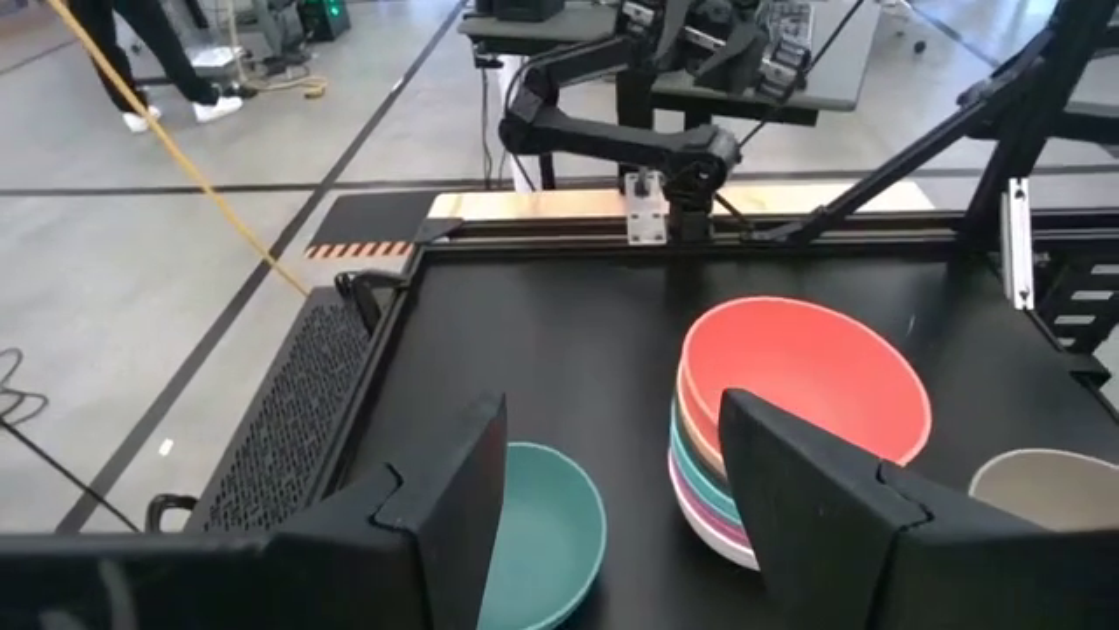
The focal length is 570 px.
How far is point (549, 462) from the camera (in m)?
0.46
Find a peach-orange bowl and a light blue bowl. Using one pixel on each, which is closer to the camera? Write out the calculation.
Peach-orange bowl: pixel (775, 347), depth ≈ 40.7 cm
Light blue bowl: pixel (717, 499), depth ≈ 36.8 cm
Compare the depths: 36.8 < 40.7
Closer: light blue bowl
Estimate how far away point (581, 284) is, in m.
0.73
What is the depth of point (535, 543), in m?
0.46
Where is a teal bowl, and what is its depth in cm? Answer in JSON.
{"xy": [549, 545], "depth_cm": 45.4}
